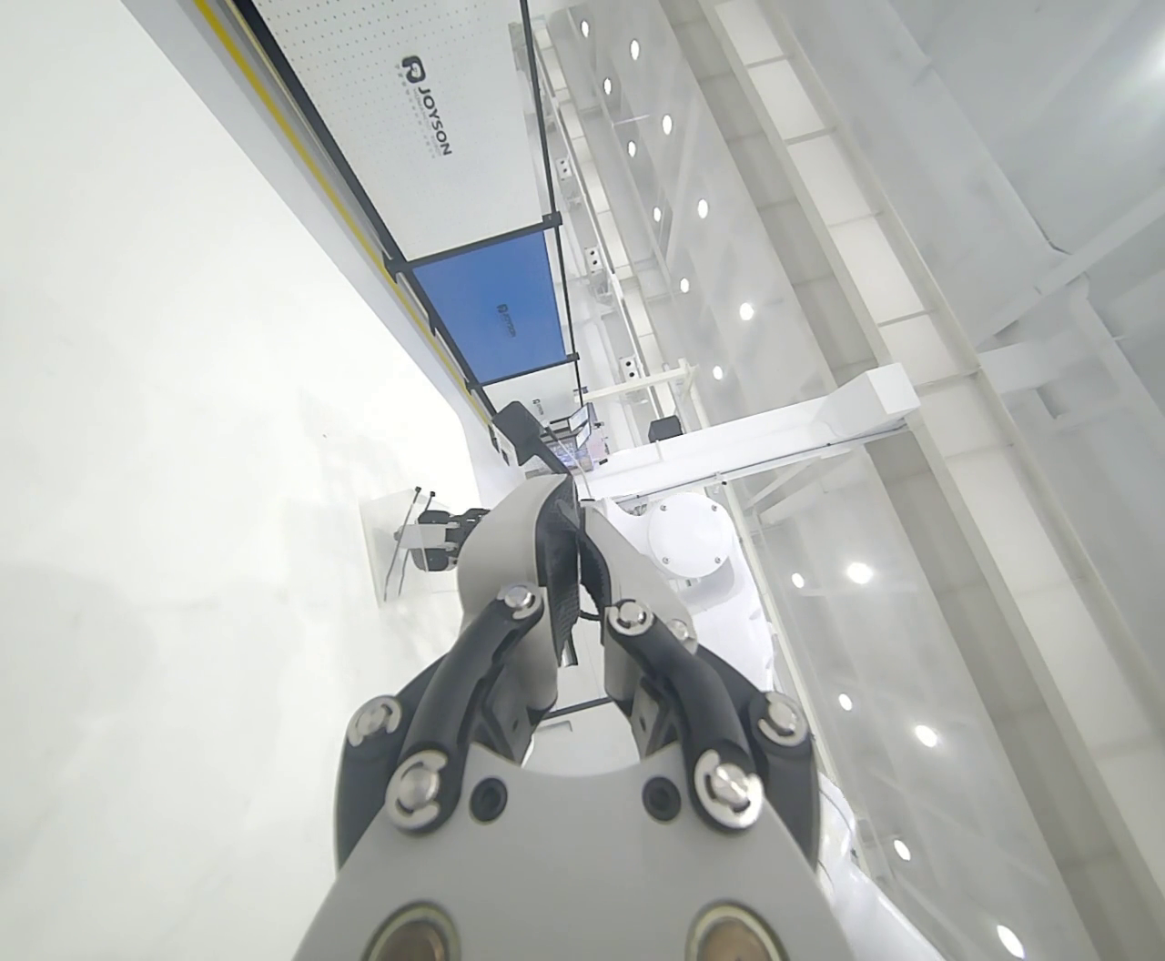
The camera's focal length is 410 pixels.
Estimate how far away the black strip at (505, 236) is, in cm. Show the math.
True size ~ 81.6 cm
Edges: (409, 268), (561, 218)
Size in the image = sqrt((561 - 409)**2 + (268 - 218)**2) = 160 px
Depth = focal length * true size / size in the image = 410 * 81.6 / 160 = 209.1 cm
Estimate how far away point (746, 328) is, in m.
4.123
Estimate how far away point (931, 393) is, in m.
2.521
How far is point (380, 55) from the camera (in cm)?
133.1
